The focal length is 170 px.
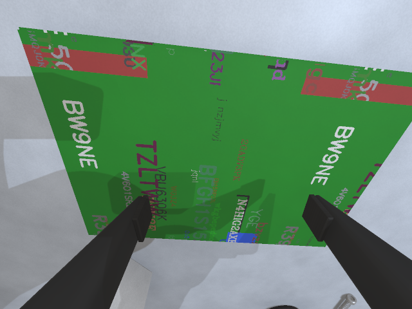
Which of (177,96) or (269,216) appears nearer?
(177,96)

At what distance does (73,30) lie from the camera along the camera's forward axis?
0.079 m

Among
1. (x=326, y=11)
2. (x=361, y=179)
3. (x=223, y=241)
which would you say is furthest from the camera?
(x=223, y=241)

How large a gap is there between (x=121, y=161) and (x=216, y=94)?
0.066 metres

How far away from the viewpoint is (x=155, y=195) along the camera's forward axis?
0.374ft

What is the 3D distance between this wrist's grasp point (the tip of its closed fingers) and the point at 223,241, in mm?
67

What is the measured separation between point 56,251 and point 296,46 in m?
0.240

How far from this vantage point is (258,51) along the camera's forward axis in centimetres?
8.4

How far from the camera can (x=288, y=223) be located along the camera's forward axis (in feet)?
0.422

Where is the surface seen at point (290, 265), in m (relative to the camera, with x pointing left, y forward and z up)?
(-0.085, 0.172, -0.111)

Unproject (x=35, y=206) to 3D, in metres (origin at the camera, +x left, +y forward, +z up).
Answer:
(0.130, 0.130, -0.040)

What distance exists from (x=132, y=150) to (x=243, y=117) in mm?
64

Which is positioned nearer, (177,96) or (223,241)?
(177,96)

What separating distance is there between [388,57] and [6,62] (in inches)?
7.44

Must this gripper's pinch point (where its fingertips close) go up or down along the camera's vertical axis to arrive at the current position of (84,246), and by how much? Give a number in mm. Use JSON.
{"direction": "down", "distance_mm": 56}

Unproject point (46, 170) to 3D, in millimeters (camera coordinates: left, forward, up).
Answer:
(106, 115, -11)

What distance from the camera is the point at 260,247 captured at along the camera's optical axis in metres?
0.157

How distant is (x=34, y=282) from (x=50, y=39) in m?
0.243

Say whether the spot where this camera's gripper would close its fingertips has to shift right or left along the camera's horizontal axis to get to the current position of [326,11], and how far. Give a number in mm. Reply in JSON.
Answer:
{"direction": "right", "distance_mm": 43}

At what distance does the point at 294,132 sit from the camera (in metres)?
0.094

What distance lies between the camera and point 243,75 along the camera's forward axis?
80 millimetres

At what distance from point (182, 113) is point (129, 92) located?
27 millimetres

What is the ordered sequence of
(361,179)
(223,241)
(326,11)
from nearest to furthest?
1. (326,11)
2. (361,179)
3. (223,241)

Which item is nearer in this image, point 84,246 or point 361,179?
point 361,179

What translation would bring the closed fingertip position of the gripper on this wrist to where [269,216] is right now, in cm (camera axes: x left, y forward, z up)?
(-3.5, 3.8, -1.9)

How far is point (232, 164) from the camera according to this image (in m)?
0.103

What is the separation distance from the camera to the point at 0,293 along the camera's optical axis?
0.631 ft
